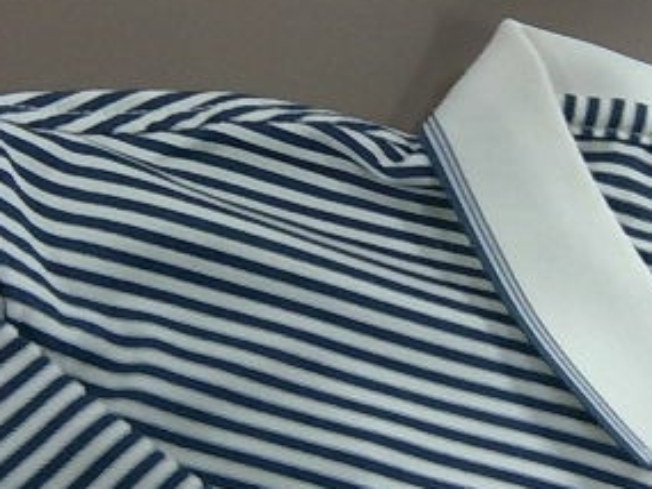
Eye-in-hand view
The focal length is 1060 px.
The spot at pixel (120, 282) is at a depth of 9.6 inches.
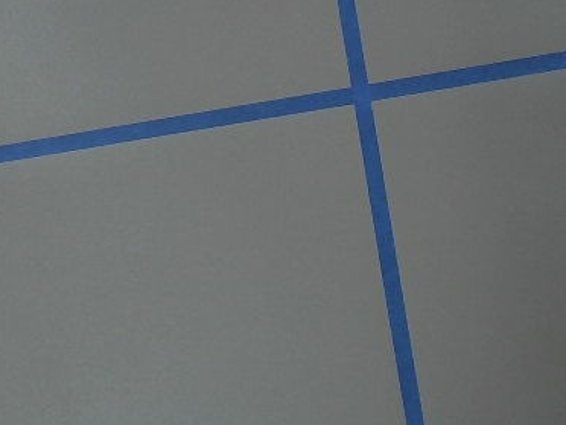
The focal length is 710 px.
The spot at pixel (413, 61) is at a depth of 15.8 inches.
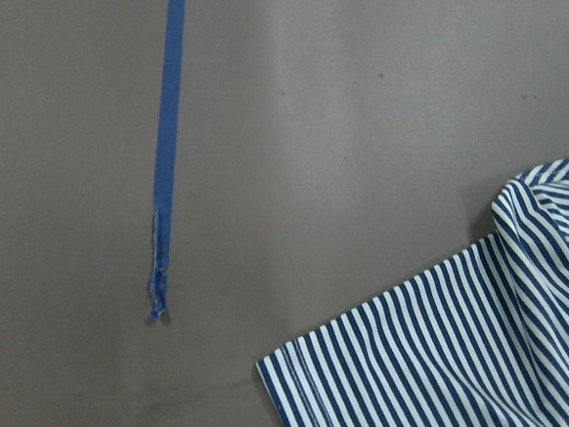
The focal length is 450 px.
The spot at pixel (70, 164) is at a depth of 9.3 inches.
